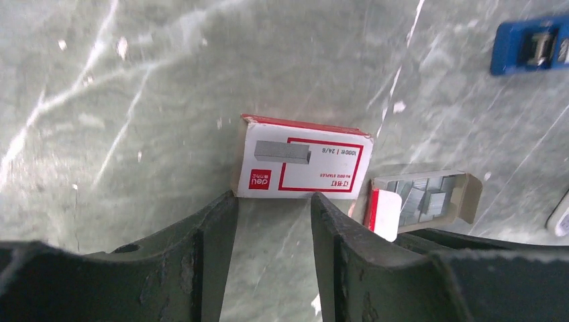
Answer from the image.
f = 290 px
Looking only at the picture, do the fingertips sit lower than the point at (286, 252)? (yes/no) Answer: No.
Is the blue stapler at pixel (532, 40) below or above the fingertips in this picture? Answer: Above.
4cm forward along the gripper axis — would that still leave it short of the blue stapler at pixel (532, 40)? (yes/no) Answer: Yes.
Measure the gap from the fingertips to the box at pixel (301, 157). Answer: 2.6cm.
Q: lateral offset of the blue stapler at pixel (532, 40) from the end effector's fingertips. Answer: 15.0cm to the right.
